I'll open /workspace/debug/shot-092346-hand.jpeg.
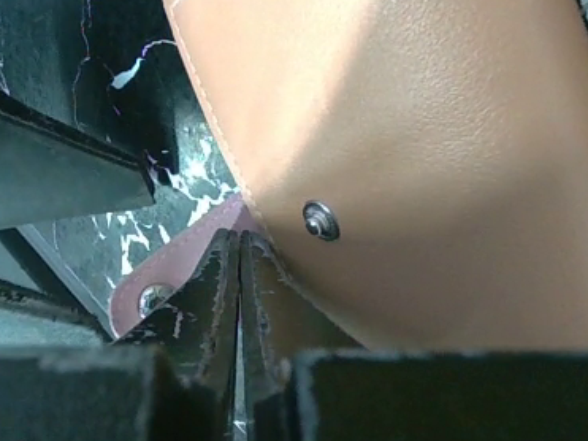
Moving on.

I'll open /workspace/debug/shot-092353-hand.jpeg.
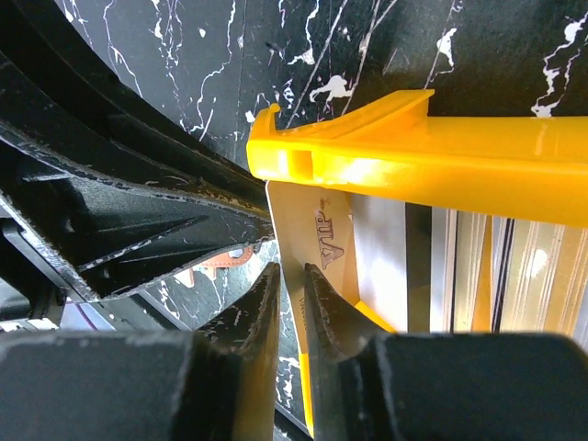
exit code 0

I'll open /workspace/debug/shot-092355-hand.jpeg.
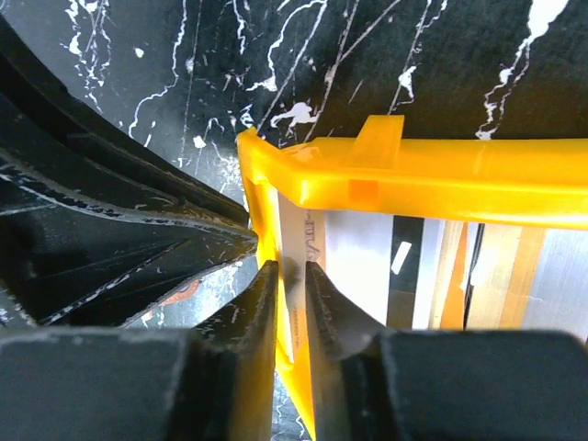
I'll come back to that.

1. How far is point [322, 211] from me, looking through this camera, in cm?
About 15.2 cm from the camera.
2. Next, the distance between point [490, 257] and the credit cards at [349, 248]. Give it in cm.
It's about 5.6 cm.
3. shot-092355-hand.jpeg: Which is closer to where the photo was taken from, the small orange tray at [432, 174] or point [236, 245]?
That's the small orange tray at [432, 174].
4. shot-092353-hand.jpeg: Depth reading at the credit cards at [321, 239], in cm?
Approximately 14.8 cm.
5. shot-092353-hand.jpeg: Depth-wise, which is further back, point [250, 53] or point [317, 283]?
Looks like point [250, 53].
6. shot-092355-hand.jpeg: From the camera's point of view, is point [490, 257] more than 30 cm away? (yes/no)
No
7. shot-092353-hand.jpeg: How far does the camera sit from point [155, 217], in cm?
Around 13.4 cm.
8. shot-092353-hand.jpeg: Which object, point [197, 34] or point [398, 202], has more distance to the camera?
Point [197, 34] is further away.
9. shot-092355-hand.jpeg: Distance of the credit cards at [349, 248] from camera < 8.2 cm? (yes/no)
No
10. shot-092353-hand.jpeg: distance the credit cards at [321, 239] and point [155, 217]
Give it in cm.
It's about 6.5 cm.
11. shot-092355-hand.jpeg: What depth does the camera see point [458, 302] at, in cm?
About 14.9 cm from the camera.
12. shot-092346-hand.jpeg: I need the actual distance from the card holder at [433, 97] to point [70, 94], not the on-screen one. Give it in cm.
About 13.9 cm, straight-line.
